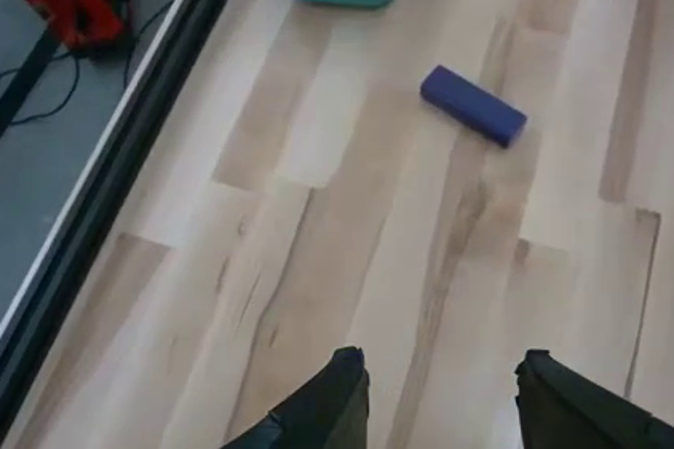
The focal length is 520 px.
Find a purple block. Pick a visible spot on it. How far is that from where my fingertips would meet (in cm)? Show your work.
Where the fingertips would meet: at (445, 372), depth ≈ 11.0 cm
Purple block: at (451, 91), depth ≈ 36.4 cm
Forward = object depth - fingertip depth = 36.4 - 11.0 = 25.4 cm
Right of the fingertips ≈ 2.8 cm
Down from the fingertips ≈ -15.3 cm
Distance = √(forward² + right² + down²) = √(25.4² + 2.8² + (-15.3)²) = 29.8 cm
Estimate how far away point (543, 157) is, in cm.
36.1
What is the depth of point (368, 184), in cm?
36.1
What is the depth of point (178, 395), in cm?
32.2
